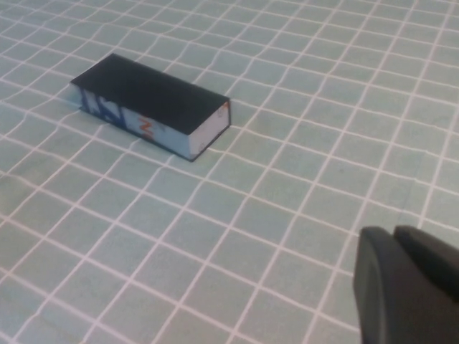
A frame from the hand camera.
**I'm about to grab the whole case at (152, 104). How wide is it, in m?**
0.082 m

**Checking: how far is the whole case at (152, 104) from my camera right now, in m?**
0.471 m

